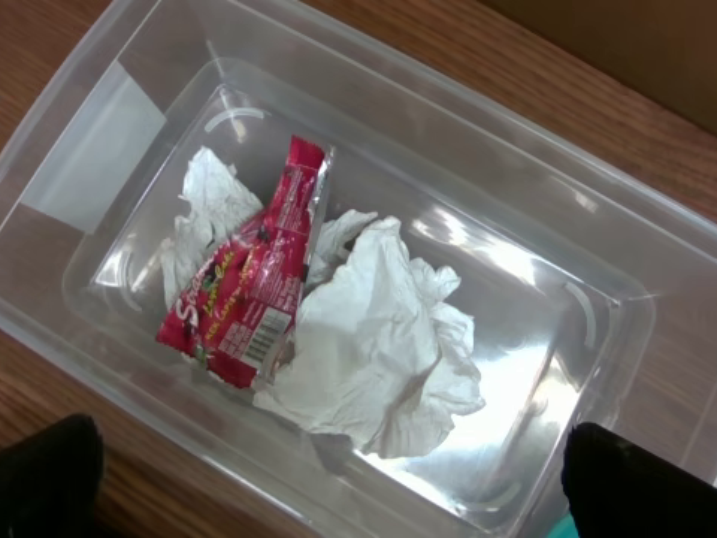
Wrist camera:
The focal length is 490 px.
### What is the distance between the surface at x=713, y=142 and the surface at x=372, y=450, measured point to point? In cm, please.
29.7 cm

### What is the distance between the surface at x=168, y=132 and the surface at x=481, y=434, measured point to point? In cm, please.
25.9 cm

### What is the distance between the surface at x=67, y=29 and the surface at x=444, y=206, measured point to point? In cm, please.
28.1 cm

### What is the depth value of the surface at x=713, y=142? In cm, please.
32.9 cm

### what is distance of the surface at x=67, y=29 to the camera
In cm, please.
32.0 cm

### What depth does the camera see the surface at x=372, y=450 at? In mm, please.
268 mm

